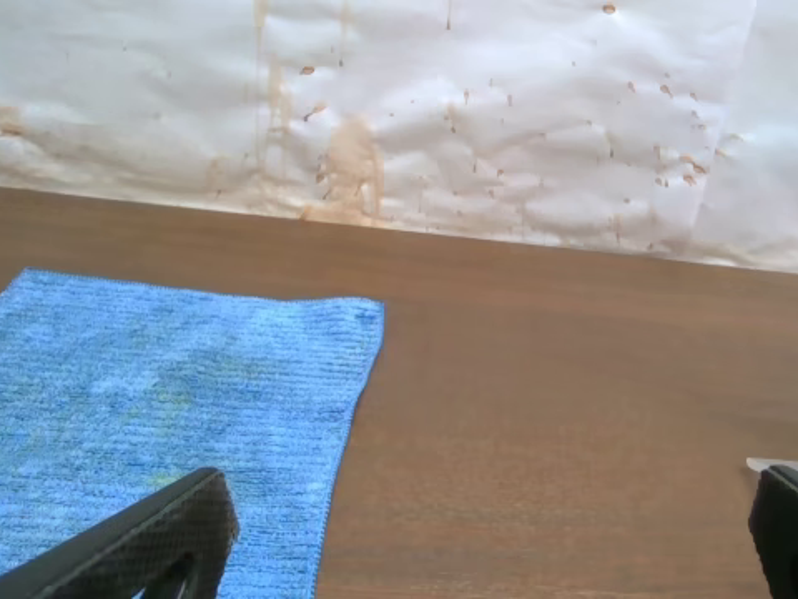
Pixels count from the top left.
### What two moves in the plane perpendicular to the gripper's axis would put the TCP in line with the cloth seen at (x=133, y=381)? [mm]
Left: 238 mm; down: 127 mm.

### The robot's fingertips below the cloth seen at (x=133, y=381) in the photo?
Yes.

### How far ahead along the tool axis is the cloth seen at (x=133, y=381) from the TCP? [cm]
20.1 cm.

